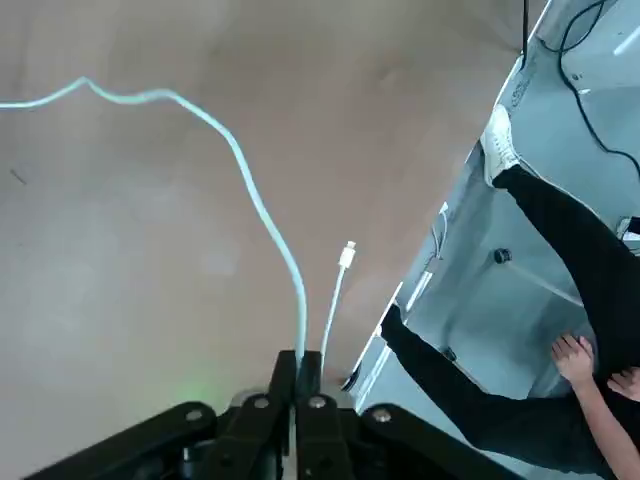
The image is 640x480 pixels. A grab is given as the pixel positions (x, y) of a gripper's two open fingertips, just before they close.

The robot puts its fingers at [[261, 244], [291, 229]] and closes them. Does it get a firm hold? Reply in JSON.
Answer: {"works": false, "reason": "off_balance"}

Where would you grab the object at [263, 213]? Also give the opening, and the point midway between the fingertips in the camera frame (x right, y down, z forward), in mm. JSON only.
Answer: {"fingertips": [[238, 185], [259, 174]], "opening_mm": 30, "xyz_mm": [-92, -84, 495]}

